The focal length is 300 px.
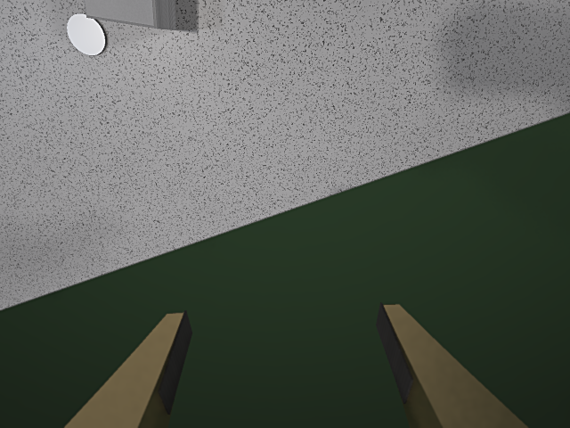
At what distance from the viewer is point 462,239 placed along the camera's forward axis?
3.579 ft

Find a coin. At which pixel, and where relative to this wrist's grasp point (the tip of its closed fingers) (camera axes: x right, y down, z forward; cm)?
(86,35), offset (-12.7, -15.0, 8.8)

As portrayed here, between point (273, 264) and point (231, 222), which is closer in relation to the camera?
point (231, 222)

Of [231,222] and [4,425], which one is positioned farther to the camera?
[4,425]

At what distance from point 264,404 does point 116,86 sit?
183.2 cm

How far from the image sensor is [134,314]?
1.267 meters

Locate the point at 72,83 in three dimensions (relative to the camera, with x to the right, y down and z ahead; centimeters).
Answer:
(-14.7, -9.1, 20.6)

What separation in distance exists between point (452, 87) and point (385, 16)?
2.74 inches

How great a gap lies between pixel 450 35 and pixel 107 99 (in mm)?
238

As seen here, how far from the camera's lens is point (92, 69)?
0.662 feet

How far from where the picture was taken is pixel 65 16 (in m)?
0.187

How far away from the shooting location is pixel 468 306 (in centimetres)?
127.0

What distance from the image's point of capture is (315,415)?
1.711m

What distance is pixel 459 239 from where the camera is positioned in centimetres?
109.1

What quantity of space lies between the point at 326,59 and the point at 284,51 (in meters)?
0.029

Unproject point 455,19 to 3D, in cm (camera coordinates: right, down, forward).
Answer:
(10.9, -12.5, 19.0)

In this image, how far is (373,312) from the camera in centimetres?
128.1

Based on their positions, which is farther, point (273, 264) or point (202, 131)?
point (273, 264)
